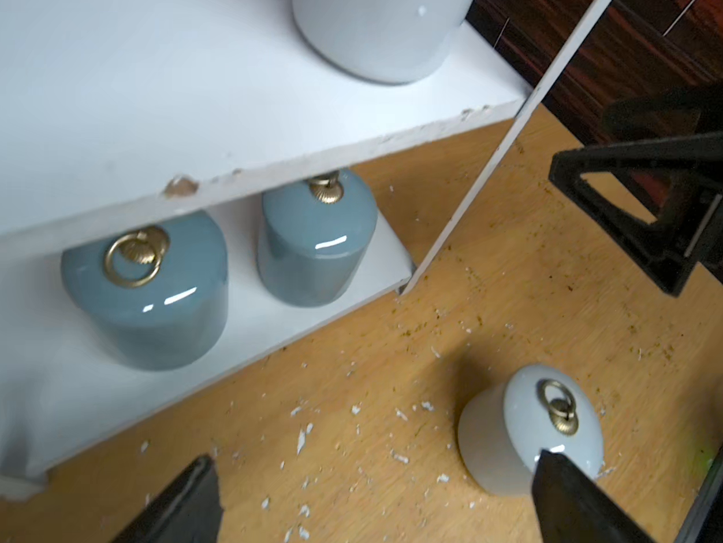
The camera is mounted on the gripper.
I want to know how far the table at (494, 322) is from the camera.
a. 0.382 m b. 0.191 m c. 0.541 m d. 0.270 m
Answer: a. 0.382 m
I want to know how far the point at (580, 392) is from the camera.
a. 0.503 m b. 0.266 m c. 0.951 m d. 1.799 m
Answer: b. 0.266 m
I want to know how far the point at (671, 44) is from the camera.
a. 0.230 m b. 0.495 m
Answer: b. 0.495 m
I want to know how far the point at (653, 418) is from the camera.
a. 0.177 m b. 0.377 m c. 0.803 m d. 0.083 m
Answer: b. 0.377 m
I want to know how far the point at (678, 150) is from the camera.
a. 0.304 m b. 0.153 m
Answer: b. 0.153 m
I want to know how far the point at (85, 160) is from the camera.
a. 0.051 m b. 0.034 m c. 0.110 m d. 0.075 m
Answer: c. 0.110 m
